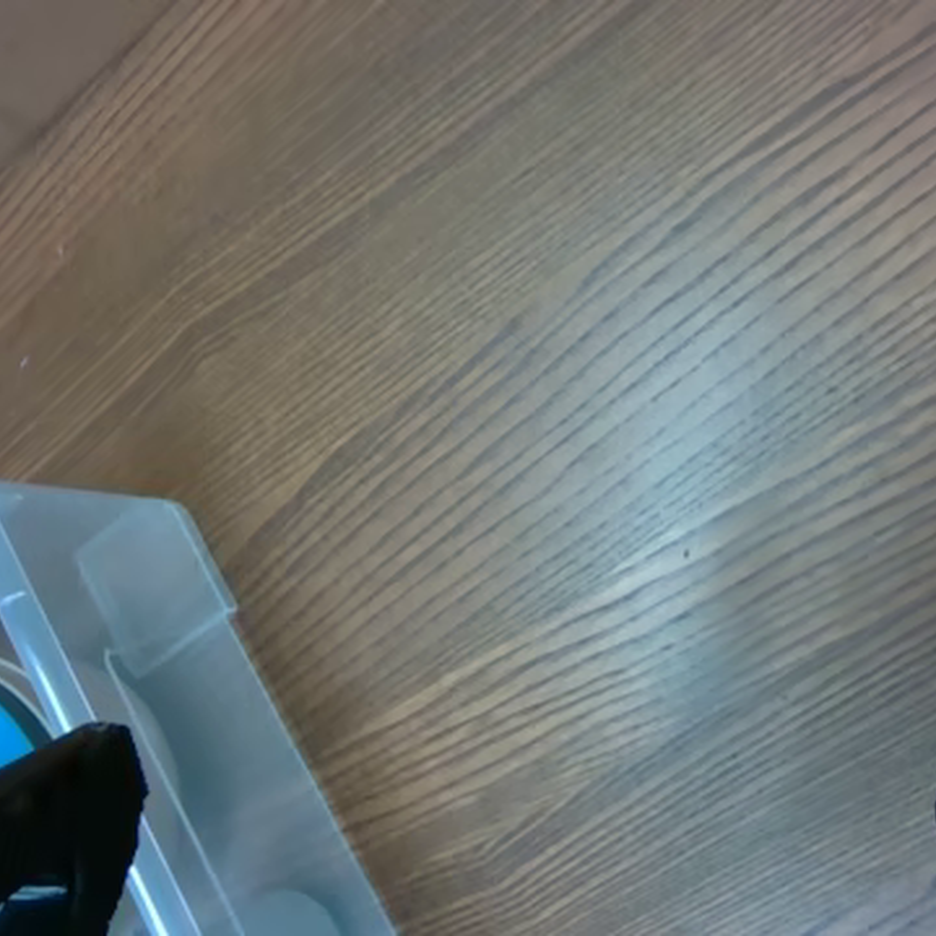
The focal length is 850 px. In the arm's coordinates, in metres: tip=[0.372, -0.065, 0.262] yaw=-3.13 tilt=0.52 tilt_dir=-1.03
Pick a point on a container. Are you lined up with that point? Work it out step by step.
Container: pixel (115, 648)
Where the gripper would land: (712, 555)
Offset right in the picture ≈ -0.291 m
Offset up in the picture ≈ -0.054 m
Picture right, in the arm's axes = (cos(yaw), sin(yaw)) = (cos(-3.13), sin(-3.13)) = (-1.000, -0.012)
Picture up, in the arm's axes = (-sin(yaw), cos(yaw)) = (0.012, -1.000)
Move = offset right · picture right + offset up · picture up = -0.291 · (-1.000, -0.012) + (-0.054) · (0.012, -1.000) = (0.290, 0.057) m
Target = tip + move = (0.372, -0.065) + (0.290, 0.057) = (0.662, -0.008) m
Distance to move = √(0.290² + 0.057²) = 0.296 m
Lined up (within 0.02 m)? 0.296 ≥ 0.02, so no
